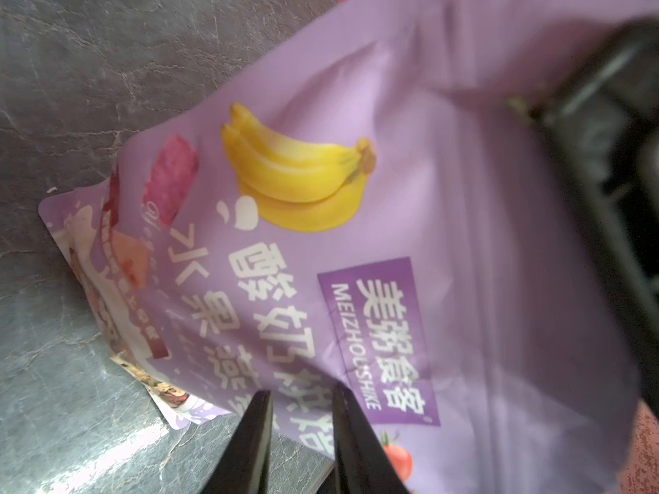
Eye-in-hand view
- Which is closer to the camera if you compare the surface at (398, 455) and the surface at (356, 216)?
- The surface at (356, 216)
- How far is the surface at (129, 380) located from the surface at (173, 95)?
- 0.212 m
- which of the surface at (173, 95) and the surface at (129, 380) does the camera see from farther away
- The surface at (173, 95)
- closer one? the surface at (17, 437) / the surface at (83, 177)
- The surface at (17, 437)
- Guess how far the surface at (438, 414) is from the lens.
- 0.087 m
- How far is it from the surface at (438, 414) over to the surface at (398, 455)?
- 0.022 m
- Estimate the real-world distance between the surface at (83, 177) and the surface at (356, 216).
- 0.191 m
